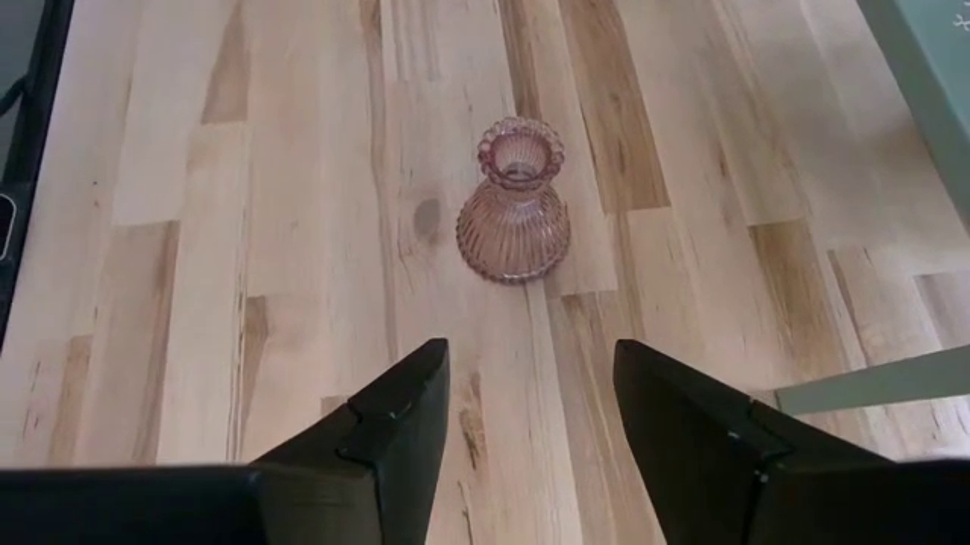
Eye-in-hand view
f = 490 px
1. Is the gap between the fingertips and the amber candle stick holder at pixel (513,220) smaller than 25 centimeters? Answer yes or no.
Yes
